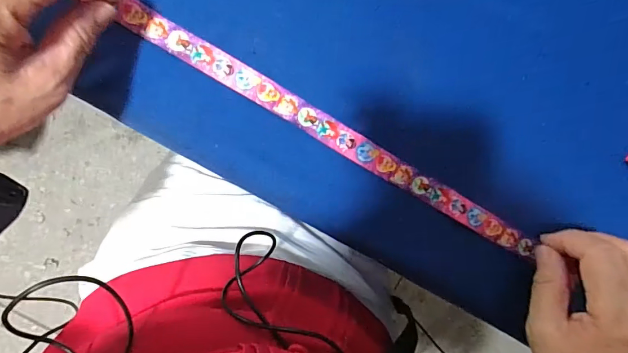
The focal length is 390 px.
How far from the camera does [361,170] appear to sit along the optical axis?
31.5cm

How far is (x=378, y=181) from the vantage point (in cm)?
32.0

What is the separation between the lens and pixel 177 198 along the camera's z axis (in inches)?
17.65

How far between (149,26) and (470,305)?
343mm

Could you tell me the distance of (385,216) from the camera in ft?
1.076

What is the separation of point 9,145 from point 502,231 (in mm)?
1039

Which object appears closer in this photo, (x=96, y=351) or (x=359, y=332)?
(x=96, y=351)

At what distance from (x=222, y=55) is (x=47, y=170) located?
2.796 ft

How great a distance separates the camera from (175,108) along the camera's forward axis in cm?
28.1

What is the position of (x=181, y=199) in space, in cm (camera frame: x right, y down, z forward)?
(-15.6, 2.7, 44.9)

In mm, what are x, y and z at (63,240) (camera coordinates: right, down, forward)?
(-612, 156, 915)

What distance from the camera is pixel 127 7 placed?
10.48 inches

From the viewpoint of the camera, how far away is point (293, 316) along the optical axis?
1.084 feet

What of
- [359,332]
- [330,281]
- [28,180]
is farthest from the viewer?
[28,180]

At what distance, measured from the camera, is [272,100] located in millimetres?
295

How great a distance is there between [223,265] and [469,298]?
0.227 meters

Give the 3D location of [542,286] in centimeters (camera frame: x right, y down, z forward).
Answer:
(17.2, 8.3, 31.2)

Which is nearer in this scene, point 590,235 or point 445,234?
point 590,235

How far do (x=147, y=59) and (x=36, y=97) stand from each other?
9.3 centimetres

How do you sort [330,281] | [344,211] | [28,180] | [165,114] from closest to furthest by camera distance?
[165,114], [344,211], [330,281], [28,180]

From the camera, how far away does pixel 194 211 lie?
447 millimetres

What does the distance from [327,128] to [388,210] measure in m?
0.085

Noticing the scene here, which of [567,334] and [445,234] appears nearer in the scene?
[567,334]
